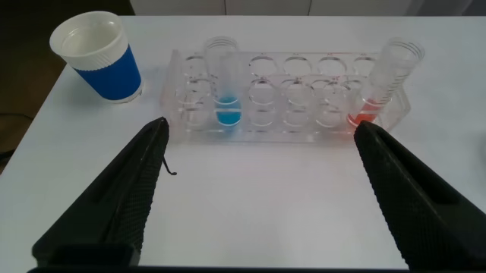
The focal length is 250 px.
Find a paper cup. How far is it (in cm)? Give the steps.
Location: (88, 41)
Opposite edges: (82, 77), (124, 32)
Span in the image = √((124 - 82)² + (77 - 32)²) = 62 px
True span ≈ 7.0 cm
Depth = focal length · true span / span in the image = 250 · 7.0 / 62 = 28.2 cm
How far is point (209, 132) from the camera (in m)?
0.299
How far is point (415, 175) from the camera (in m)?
0.084
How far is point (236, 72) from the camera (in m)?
0.235
